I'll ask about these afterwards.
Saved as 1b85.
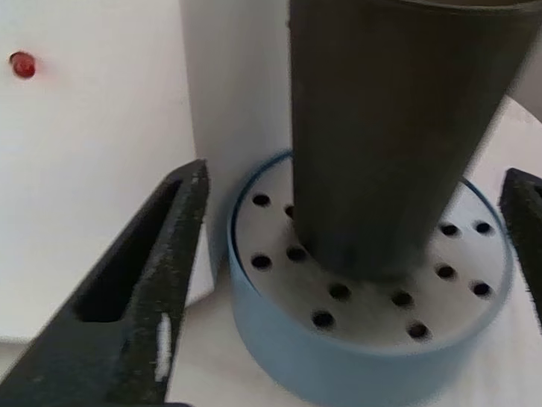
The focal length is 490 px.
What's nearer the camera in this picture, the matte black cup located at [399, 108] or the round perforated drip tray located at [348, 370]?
The matte black cup is closer to the camera.

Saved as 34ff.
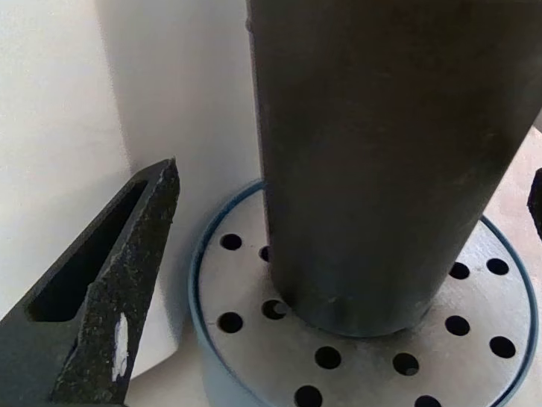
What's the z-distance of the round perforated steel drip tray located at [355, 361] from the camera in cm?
Roughly 15.2 cm from the viewpoint.

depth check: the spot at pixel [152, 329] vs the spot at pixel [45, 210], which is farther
The spot at pixel [152, 329] is deeper.

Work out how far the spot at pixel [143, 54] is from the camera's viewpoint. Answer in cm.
It's about 12.0 cm away.

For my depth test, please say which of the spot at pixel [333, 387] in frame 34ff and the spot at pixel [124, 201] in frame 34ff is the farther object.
That's the spot at pixel [333, 387] in frame 34ff.

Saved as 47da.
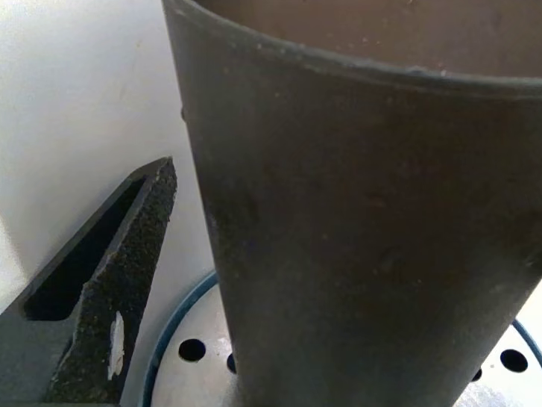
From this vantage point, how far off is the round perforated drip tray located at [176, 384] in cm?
14.3 cm from the camera.

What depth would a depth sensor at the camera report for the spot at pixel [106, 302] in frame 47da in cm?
Depth: 11.0 cm.

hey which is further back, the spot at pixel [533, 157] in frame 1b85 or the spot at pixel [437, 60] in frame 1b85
Probably the spot at pixel [533, 157] in frame 1b85.

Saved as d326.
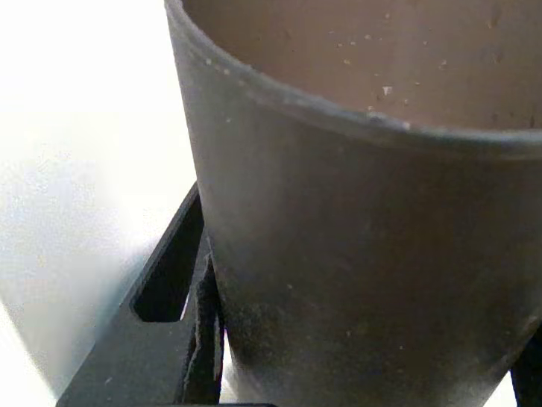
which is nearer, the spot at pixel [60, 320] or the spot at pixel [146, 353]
I'd say the spot at pixel [146, 353].

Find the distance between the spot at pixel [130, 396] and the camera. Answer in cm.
Around 7.6 cm.

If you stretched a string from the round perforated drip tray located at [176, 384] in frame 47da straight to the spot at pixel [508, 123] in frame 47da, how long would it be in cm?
My estimate is 12.4 cm.

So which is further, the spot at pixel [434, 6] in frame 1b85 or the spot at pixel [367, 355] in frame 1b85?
Farther: the spot at pixel [367, 355] in frame 1b85

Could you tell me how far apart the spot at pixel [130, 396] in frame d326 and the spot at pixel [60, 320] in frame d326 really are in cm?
Roughly 7.8 cm in a straight line.

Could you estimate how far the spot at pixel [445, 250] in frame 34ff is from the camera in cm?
The camera is 13.0 cm from the spot at pixel [445, 250] in frame 34ff.

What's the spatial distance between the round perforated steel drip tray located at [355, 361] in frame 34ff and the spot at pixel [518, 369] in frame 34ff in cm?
~5.3 cm

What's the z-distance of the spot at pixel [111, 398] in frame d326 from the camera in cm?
I'd estimate 7.6 cm.

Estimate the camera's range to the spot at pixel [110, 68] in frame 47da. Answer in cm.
10.4 cm, roughly.

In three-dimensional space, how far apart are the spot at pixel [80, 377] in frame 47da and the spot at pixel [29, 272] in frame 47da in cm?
My estimate is 2.5 cm.

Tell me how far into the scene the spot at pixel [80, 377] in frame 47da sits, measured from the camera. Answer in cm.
The depth is 9.7 cm.

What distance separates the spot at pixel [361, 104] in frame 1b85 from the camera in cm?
13.3 cm, roughly.

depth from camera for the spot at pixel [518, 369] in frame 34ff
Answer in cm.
About 15.1 cm.

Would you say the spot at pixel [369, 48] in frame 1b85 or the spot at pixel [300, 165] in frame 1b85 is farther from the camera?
The spot at pixel [300, 165] in frame 1b85.

